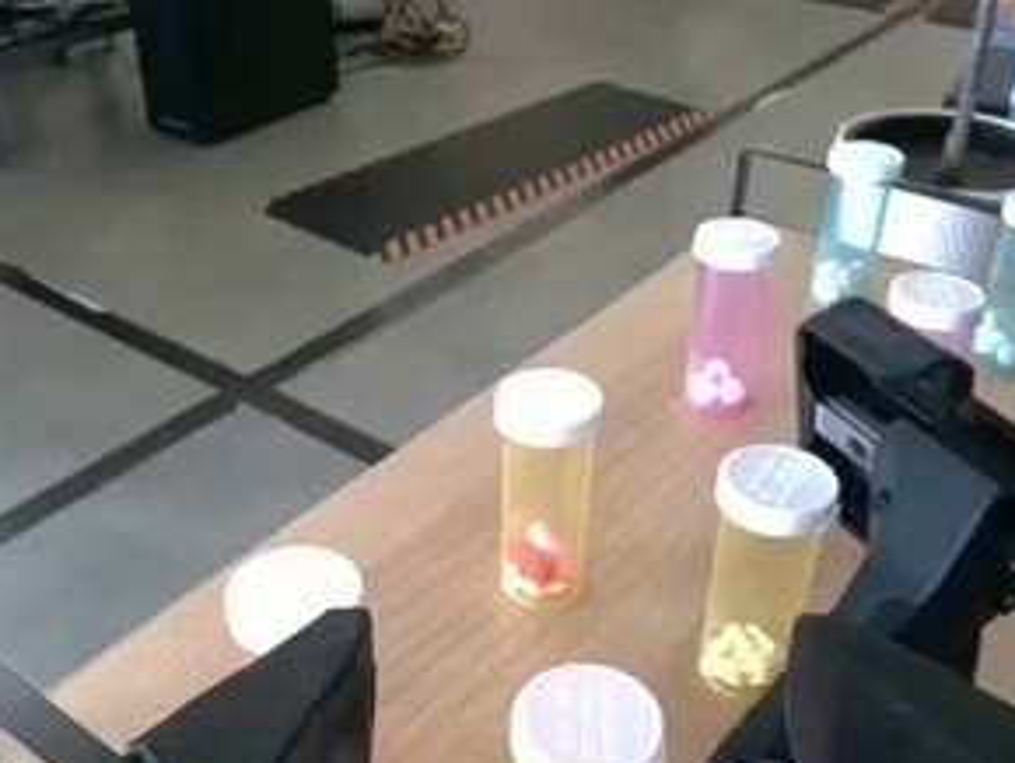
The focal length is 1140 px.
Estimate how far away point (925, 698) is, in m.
0.09
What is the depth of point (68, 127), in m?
3.40
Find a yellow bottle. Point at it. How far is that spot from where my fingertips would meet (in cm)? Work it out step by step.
Where the fingertips would meet: at (606, 670), depth ≈ 11.0 cm
Yellow bottle: at (778, 481), depth ≈ 25.3 cm
Forward = object depth − fingertip depth = 25.3 − 11.0 = 14.3 cm
Right of the fingertips ≈ 5.2 cm
Down from the fingertips ≈ -1.7 cm
Total distance = √(forward² + right² + down²) = √(14.3² + 5.2² + (-1.7)²) = 15.3 cm
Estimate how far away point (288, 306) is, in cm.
252.7
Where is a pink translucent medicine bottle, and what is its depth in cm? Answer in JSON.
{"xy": [582, 712], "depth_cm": 19.6}
